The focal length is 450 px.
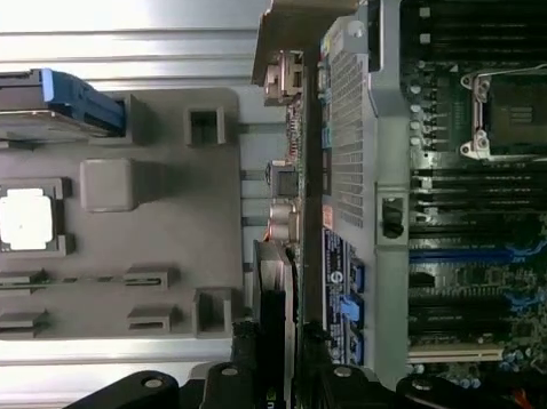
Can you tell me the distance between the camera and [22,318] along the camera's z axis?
36.0 centimetres

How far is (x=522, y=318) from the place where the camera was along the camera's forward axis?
0.39 meters

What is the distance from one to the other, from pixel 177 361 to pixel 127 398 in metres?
0.32

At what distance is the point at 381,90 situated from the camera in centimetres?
23.3

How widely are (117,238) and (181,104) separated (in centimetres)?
12.6

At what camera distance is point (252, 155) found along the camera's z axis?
1.269 feet

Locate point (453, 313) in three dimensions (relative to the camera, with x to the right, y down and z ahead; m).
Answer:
(0.152, 0.092, 0.385)

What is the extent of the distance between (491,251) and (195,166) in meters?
0.26

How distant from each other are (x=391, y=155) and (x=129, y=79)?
0.825 feet

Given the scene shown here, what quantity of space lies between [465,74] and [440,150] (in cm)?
6.5

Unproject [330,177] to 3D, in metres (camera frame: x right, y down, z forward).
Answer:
(0.043, -0.020, 0.343)

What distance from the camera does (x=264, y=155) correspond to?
0.39 m

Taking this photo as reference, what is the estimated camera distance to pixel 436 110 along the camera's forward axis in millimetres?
371

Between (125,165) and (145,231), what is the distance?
0.498 feet

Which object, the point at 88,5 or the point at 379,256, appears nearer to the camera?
the point at 379,256

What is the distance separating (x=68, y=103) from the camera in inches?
9.08

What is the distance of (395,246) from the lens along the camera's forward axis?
225mm

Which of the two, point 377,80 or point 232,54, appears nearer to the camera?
point 377,80

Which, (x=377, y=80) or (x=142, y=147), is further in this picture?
(x=142, y=147)

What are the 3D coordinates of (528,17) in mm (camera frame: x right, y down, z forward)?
(207, -152, 368)

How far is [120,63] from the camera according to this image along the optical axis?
0.38 meters
